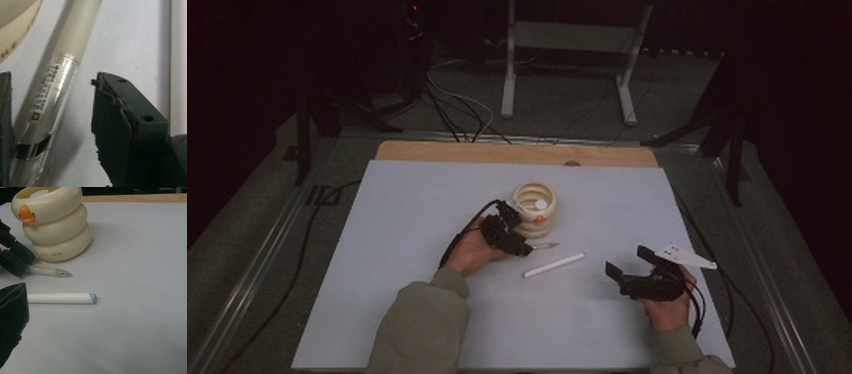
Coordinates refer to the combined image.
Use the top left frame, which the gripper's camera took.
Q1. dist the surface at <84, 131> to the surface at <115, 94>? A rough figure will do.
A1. 4 cm

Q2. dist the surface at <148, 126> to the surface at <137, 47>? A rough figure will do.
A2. 7 cm

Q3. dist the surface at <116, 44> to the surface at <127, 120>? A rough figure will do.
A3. 6 cm

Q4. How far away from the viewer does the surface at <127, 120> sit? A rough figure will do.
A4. 8 cm

